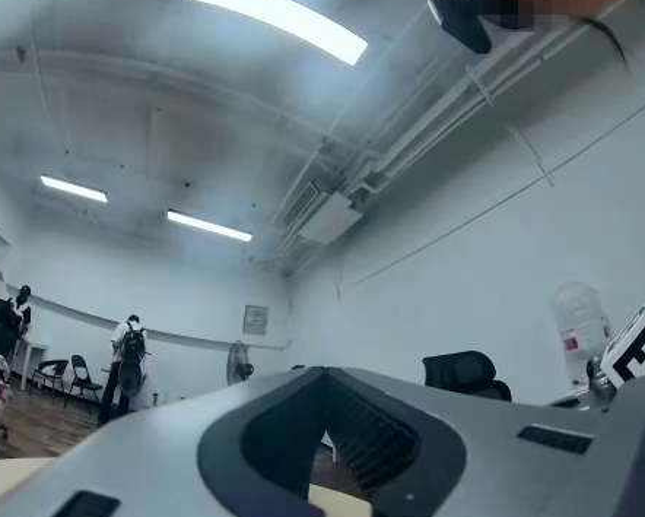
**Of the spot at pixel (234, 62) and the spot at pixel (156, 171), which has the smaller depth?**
When the spot at pixel (234, 62) and the spot at pixel (156, 171) are compared by distance to the camera, the closer is the spot at pixel (234, 62).

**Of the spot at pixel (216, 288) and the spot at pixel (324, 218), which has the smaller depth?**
When the spot at pixel (216, 288) and the spot at pixel (324, 218) are compared by distance to the camera, the closer is the spot at pixel (324, 218).

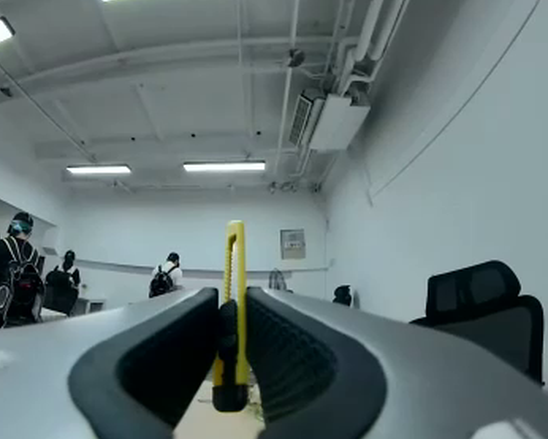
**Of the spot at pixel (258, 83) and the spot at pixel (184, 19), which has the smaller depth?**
When the spot at pixel (258, 83) and the spot at pixel (184, 19) are compared by distance to the camera, the closer is the spot at pixel (184, 19).

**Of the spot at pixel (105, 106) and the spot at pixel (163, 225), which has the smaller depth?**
When the spot at pixel (105, 106) and the spot at pixel (163, 225) are compared by distance to the camera, the closer is the spot at pixel (105, 106).

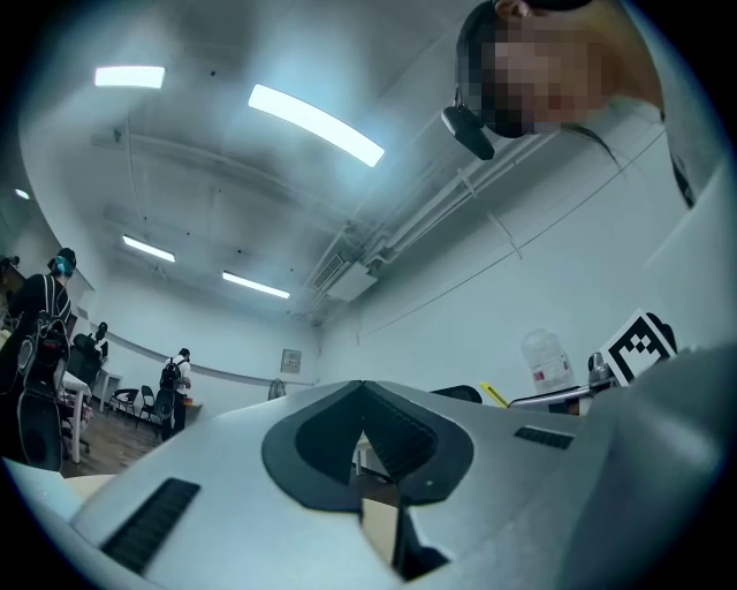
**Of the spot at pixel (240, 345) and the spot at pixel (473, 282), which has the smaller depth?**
When the spot at pixel (240, 345) and the spot at pixel (473, 282) are compared by distance to the camera, the closer is the spot at pixel (473, 282).

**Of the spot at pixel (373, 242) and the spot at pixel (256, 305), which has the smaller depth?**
When the spot at pixel (373, 242) and the spot at pixel (256, 305) are compared by distance to the camera, the closer is the spot at pixel (373, 242).

